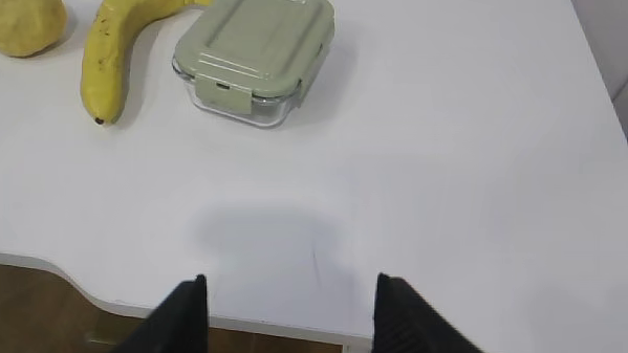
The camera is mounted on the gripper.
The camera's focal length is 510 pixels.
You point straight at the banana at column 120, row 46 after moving 14 centimeters left and 1 centimeter up.
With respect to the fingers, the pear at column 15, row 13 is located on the left.
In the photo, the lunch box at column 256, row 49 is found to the left of the gripper.
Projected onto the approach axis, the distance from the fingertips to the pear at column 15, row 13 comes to 36 centimeters.
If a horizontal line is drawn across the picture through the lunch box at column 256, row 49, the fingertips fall below it.
